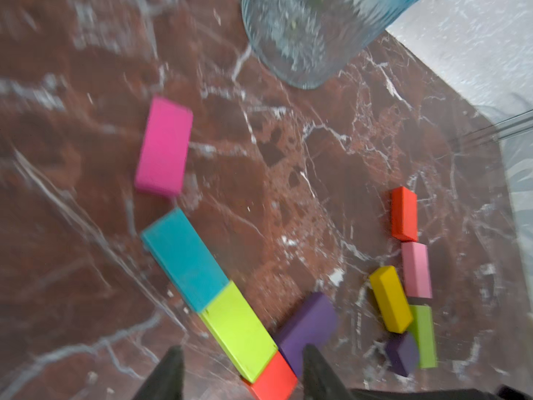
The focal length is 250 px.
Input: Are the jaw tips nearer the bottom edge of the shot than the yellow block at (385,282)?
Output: yes
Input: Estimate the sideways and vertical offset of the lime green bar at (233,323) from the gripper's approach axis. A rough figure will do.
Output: 1 centimetre to the left, then 5 centimetres down
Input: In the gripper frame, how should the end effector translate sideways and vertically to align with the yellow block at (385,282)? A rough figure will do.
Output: 15 centimetres to the right / 8 centimetres down
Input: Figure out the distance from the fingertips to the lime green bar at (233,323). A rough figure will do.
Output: about 8 centimetres
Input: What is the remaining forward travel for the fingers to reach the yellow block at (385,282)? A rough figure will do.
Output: about 14 centimetres
